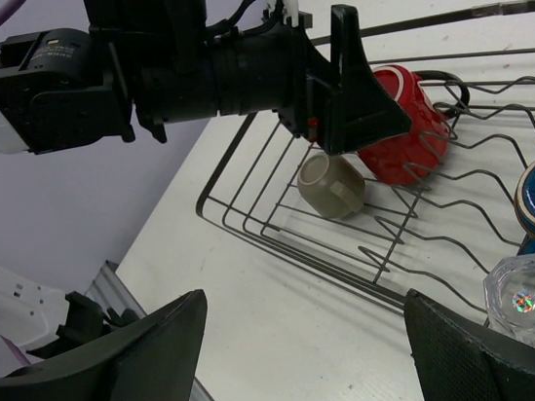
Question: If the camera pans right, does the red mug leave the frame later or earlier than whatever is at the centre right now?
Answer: Later

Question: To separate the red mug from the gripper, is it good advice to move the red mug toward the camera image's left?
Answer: No

